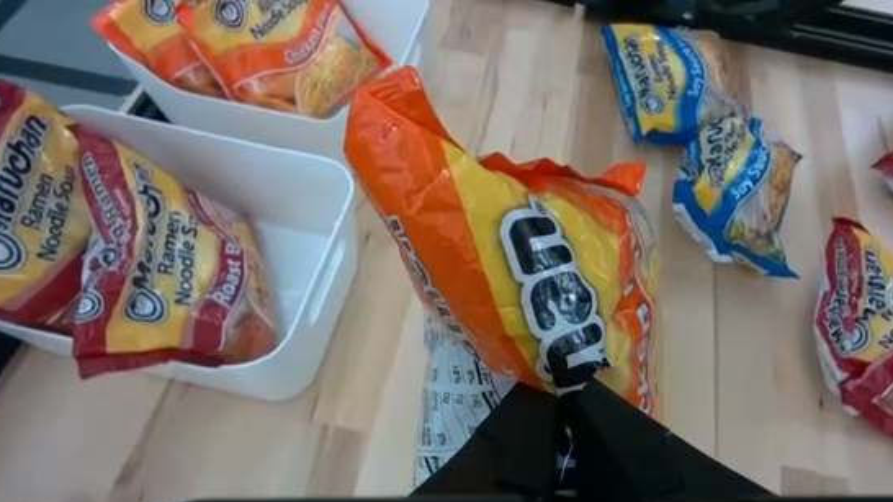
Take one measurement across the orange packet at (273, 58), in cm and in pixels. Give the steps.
True span ≈ 12.9 cm
Opposite edges: (203, 58), (388, 58)
Apparent span = 388 − 203 = 185 px
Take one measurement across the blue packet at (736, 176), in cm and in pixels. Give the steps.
True span ≈ 10.9 cm
Opposite edges: (733, 262), (739, 118)
Apparent span = √((739 − 733)² + (262 − 118)²) = 144 px
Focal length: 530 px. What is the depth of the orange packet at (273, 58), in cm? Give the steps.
Depth = focal length × true span ÷ apparent span = 530 × 12.9 ÷ 185 = 37.0 cm
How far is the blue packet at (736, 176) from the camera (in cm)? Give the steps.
Depth = focal length × true span ÷ apparent span = 530 × 10.9 ÷ 144 = 40.1 cm
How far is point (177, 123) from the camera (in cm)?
38.9
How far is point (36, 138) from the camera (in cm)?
28.3
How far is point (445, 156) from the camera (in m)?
0.097
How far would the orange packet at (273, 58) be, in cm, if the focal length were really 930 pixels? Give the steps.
Depth = focal length × true span ÷ apparent span = 930 × 12.9 ÷ 185 = 64.8 cm
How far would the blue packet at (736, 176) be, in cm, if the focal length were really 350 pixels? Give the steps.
Depth = focal length × true span ÷ apparent span = 350 × 10.9 ÷ 144 = 26.5 cm
